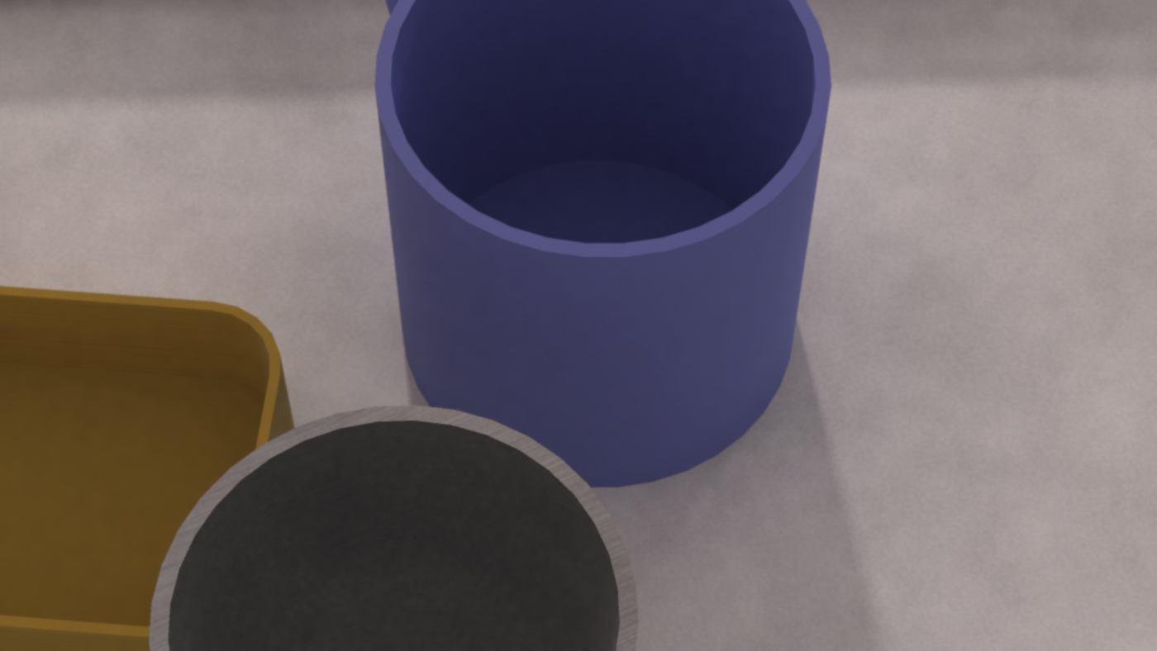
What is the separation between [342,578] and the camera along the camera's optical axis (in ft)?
1.362

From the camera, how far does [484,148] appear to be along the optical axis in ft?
1.652

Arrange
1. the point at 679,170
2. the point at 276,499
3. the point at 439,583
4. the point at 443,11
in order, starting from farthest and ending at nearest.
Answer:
the point at 679,170, the point at 443,11, the point at 439,583, the point at 276,499

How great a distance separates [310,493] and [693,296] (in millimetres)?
82

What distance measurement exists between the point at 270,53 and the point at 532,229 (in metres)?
0.083

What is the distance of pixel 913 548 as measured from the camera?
1.548 ft

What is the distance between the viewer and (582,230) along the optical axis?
51.1cm

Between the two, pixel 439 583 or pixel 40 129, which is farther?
pixel 40 129

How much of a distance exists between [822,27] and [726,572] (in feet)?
0.489

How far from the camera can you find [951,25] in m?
0.550

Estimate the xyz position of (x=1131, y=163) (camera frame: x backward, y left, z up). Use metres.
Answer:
(-0.527, -0.128, 0.038)

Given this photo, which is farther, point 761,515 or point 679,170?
point 679,170

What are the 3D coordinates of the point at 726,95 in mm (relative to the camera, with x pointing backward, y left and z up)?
(-485, -32, 49)

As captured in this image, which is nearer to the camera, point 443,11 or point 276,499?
point 276,499

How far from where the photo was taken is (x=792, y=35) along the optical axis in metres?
0.446

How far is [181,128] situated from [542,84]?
0.302ft

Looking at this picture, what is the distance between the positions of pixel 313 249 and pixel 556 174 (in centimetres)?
5.8

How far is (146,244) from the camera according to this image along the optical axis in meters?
0.513

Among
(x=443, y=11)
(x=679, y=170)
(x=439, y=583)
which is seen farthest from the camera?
(x=679, y=170)

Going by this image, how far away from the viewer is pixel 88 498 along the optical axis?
474 millimetres

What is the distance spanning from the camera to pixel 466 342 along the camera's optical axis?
1.474 feet

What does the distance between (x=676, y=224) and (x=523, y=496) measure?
0.445 feet

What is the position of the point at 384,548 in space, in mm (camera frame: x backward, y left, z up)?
(-412, 35, -40)
